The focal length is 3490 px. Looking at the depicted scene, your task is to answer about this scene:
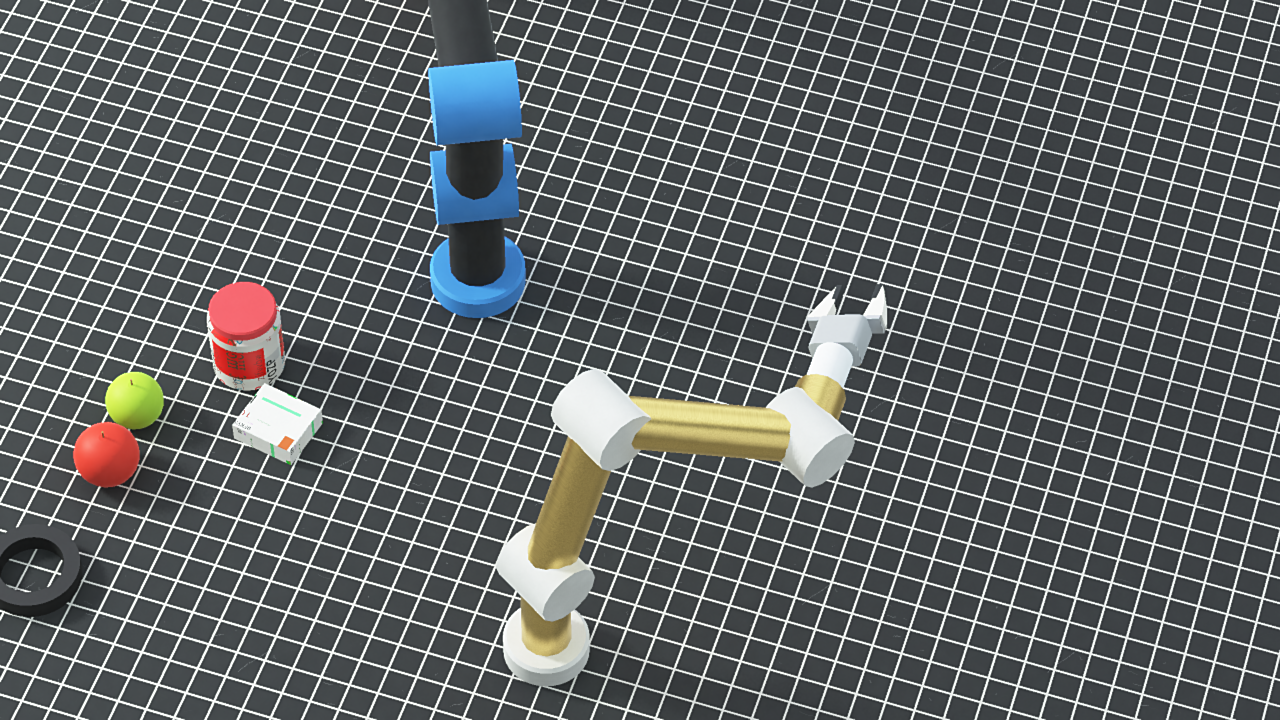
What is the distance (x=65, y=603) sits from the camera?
400.9cm

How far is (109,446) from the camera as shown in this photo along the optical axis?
4061 millimetres

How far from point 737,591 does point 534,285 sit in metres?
0.510

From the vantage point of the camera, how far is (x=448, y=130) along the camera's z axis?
3.924m

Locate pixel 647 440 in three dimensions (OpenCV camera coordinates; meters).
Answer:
(0.008, 0.085, 3.701)

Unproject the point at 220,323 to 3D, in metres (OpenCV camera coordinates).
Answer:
(-0.495, -0.043, 4.117)

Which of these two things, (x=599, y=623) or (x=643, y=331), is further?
(x=643, y=331)

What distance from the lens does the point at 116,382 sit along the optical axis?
13.552 feet

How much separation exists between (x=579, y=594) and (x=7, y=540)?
692mm

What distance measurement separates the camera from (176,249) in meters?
4.328

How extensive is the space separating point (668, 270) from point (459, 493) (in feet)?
1.376

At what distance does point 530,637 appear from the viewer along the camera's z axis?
391.5 centimetres

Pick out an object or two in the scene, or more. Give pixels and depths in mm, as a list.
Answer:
- jar (245, 336): 4112 mm
- box (277, 424): 4133 mm

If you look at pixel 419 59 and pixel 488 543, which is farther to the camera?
pixel 419 59

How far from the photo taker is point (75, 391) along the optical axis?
4.194m

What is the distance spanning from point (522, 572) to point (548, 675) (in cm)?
16.5

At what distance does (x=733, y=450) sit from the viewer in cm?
372.7

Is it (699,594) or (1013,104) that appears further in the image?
(1013,104)
